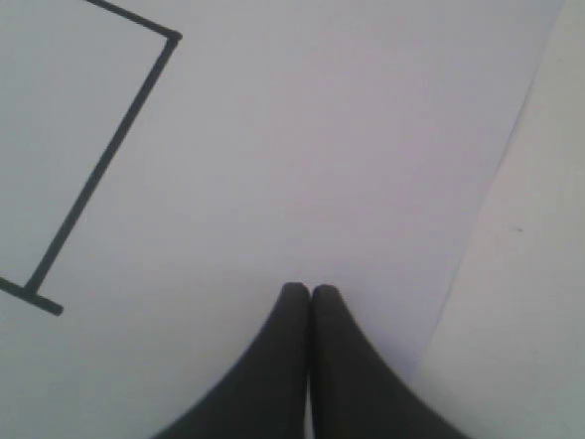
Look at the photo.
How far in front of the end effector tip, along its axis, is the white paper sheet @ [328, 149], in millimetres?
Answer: 39 millimetres
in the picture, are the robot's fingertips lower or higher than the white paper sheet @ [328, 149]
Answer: Lower
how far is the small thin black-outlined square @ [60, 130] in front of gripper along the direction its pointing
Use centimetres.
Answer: 4.0 centimetres
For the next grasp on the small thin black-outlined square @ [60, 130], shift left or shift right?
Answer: Left
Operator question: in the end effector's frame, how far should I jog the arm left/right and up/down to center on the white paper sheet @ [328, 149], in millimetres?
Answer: Right by 4 millimetres, up by 41 millimetres
